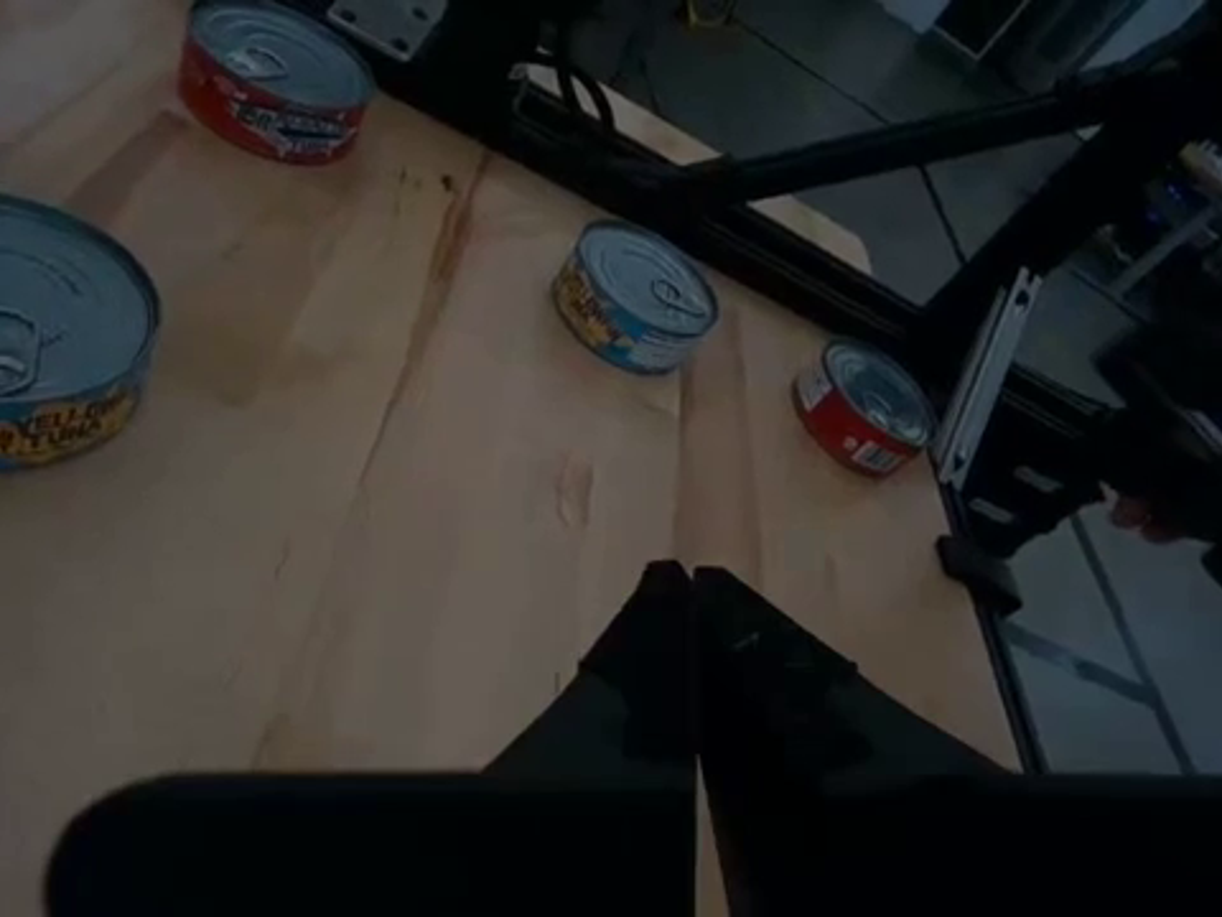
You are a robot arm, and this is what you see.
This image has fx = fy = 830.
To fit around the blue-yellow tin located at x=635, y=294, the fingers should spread 8 cm.
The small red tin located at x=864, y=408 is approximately 8 cm in width.
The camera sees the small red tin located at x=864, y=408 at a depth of 47 cm.
